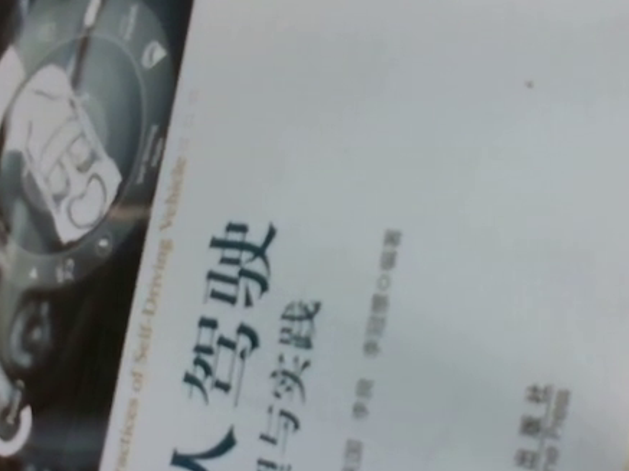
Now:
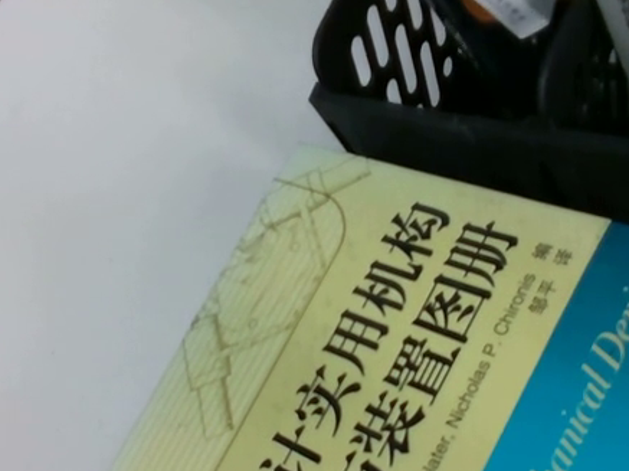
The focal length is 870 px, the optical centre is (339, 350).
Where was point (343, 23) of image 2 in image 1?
out of view
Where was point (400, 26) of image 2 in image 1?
out of view
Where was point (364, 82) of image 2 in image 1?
out of view
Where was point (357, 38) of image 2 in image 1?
out of view
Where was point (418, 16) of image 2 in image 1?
out of view
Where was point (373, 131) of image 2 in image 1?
out of view
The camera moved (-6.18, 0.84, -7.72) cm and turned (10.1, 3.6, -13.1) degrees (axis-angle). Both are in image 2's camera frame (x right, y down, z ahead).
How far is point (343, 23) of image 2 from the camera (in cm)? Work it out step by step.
Same point in image 1: out of view, so can't triangulate
Estimated depth ~ 28.7 cm
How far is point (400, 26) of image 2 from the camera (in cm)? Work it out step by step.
Same point in image 1: out of view, so can't triangulate
Estimated depth ~ 31.3 cm
